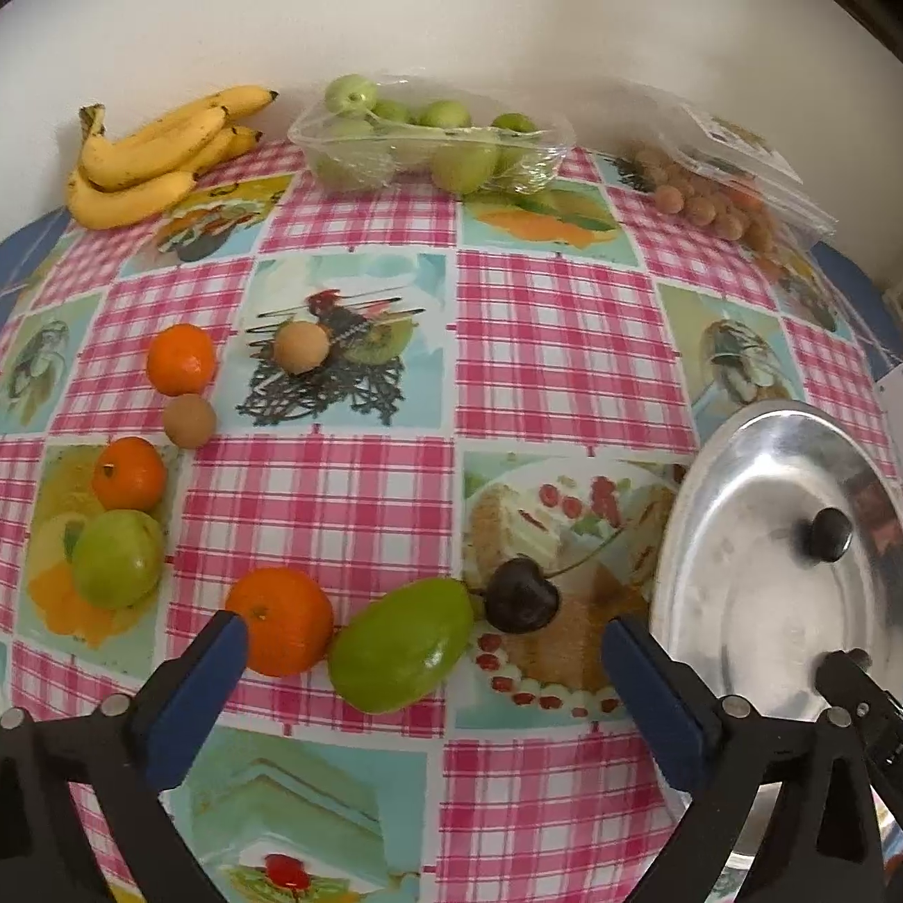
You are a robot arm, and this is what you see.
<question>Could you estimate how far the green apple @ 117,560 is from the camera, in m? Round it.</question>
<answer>approximately 0.14 meters</answer>
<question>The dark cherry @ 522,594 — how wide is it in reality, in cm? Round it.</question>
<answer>approximately 3 centimeters</answer>
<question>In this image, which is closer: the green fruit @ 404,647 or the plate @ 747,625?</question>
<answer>the green fruit</answer>
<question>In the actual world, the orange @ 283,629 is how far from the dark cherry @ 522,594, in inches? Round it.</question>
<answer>approximately 3 inches</answer>
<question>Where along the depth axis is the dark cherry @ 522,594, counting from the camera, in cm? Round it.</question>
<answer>approximately 14 centimeters</answer>
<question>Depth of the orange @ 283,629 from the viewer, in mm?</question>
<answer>approximately 128 millimeters</answer>
